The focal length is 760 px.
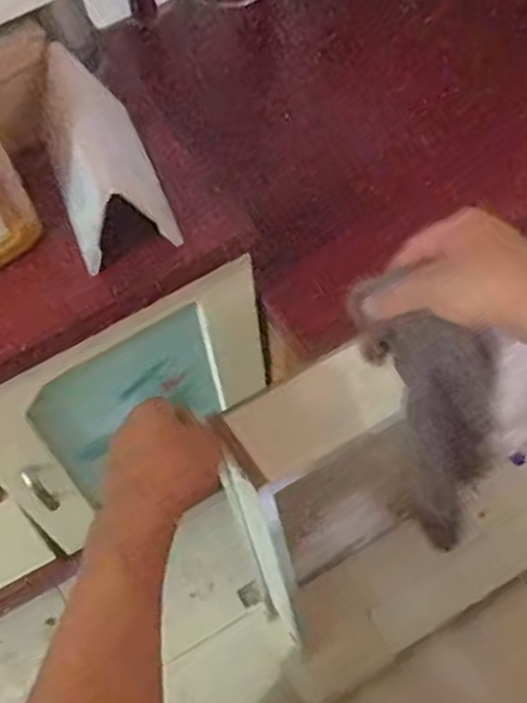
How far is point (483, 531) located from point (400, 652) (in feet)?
0.57

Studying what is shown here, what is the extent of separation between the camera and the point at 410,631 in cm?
80.9

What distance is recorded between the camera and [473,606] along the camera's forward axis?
0.83 m

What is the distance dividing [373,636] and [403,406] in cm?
36.9

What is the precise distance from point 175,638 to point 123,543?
48.4 centimetres

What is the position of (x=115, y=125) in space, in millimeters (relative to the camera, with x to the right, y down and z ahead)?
(-107, -162, 562)

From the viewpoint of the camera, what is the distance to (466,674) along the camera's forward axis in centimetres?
79.9

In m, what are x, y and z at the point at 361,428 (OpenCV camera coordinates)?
(0.070, 0.056, 0.545)

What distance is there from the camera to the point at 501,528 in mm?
873

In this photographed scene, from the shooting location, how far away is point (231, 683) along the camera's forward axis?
840mm

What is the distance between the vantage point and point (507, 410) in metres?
0.92

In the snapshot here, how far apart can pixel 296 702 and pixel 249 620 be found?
0.14 meters

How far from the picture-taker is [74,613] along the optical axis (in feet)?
1.21

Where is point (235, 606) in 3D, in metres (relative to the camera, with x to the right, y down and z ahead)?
(-0.032, 0.297, 0.861)

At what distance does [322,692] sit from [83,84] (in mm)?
604

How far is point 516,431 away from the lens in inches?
36.33

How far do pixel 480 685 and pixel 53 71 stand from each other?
2.354 feet

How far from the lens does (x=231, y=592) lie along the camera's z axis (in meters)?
0.86
